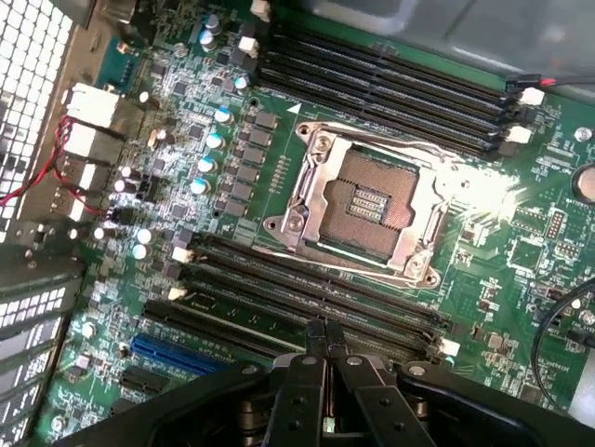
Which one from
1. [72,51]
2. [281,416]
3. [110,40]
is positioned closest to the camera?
[281,416]

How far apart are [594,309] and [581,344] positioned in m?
0.02

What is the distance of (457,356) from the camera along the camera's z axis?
0.663 feet

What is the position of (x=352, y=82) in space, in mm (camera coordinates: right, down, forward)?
(31, -80, 201)

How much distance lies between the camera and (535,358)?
18.8 centimetres

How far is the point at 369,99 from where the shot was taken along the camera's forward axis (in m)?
0.20

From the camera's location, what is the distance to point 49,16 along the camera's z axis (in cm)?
15.8

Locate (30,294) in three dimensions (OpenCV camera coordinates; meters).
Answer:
(-0.127, 0.032, 0.172)

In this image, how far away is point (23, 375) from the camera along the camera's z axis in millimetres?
192

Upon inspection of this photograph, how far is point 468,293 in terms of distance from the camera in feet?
0.66

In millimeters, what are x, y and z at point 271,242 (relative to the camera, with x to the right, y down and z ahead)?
(-14, 8, 206)

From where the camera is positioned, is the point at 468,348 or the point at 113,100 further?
the point at 468,348

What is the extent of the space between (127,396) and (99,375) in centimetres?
2.1

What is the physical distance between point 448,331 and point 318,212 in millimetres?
91

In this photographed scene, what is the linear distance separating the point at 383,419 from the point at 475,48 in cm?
18.8

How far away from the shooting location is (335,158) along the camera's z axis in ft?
0.64

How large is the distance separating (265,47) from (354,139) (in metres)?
0.07

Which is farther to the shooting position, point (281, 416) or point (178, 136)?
point (178, 136)

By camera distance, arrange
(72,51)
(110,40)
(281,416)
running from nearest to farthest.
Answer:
(281,416) < (72,51) < (110,40)

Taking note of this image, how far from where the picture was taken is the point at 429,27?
0.18 metres

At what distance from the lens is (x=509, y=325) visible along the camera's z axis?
0.20 metres

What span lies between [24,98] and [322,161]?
5.58 inches

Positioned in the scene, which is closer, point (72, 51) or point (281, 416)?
point (281, 416)
